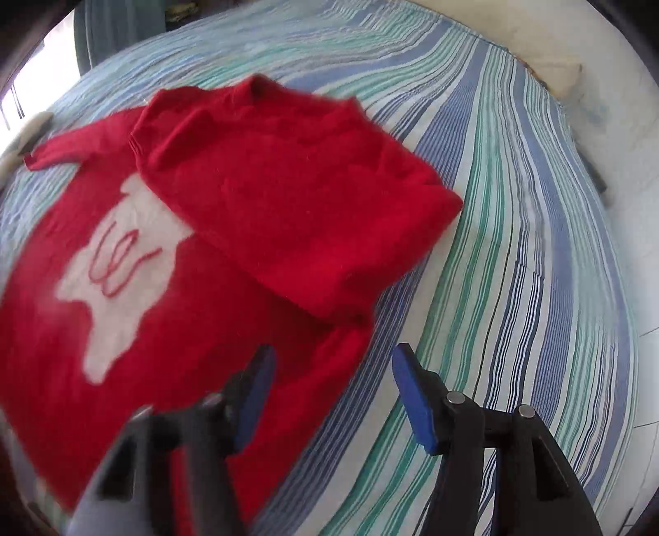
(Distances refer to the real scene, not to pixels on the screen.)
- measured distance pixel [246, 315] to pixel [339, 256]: 7.3 centimetres
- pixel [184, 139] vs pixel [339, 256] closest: Pixel [339, 256]
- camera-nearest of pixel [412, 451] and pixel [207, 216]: Pixel [412, 451]
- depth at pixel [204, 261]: 17.0 centimetres
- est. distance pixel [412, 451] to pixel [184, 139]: 33.6 centimetres
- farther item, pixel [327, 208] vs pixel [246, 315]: Pixel [327, 208]
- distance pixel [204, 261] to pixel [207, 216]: 3.7 centimetres
